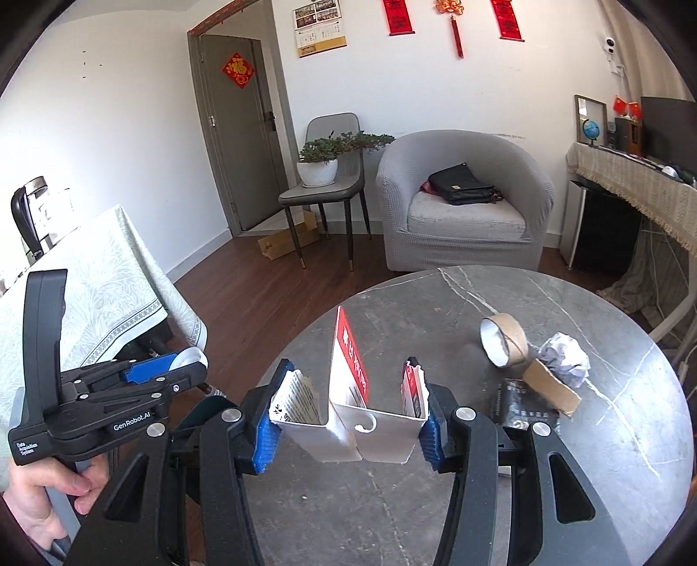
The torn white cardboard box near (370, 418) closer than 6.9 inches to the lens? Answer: Yes.
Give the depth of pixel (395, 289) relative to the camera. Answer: Its depth is about 13.2 inches.
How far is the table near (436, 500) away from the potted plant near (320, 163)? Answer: Somewhere around 54.1 inches.
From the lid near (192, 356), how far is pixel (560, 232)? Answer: Roughly 73.0 inches.
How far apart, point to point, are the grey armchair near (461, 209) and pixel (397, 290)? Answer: Somewhere around 31.8 inches.
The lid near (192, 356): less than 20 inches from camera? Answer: Yes.
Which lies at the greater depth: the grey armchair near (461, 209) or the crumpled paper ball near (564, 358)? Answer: The grey armchair is further.
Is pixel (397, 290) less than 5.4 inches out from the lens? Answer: No.
